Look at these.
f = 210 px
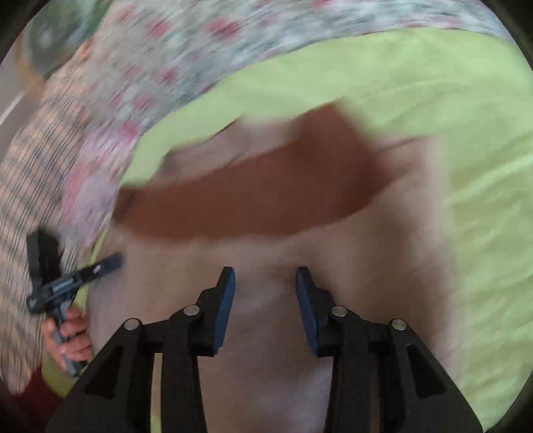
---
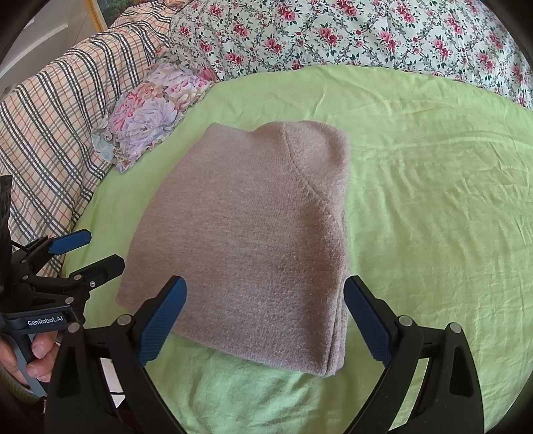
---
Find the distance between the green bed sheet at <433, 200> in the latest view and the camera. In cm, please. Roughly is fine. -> Maybe 17 centimeters.
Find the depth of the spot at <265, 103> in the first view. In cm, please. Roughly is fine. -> 23 centimeters from the camera.
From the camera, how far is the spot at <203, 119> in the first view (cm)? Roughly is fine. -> 30 centimeters or so.
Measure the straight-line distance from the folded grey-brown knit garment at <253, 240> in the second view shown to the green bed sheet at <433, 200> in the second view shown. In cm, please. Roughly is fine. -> About 20 centimeters.
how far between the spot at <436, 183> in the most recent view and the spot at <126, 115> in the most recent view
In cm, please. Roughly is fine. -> 73 centimeters
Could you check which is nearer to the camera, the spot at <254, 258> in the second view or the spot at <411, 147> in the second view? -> The spot at <254, 258> in the second view, I think.
